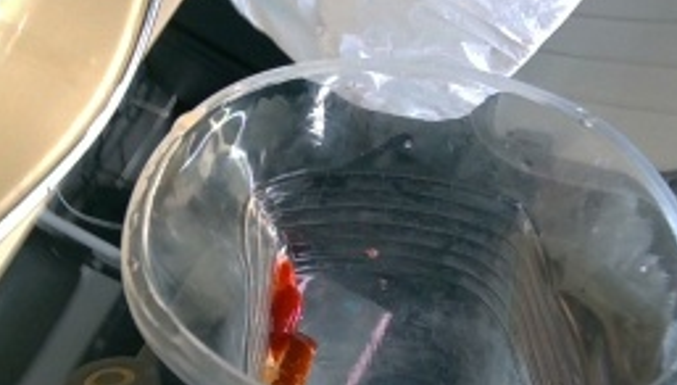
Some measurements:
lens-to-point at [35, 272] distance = 1.165 meters.
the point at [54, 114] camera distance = 0.143 meters.
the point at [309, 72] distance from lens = 0.117 meters.
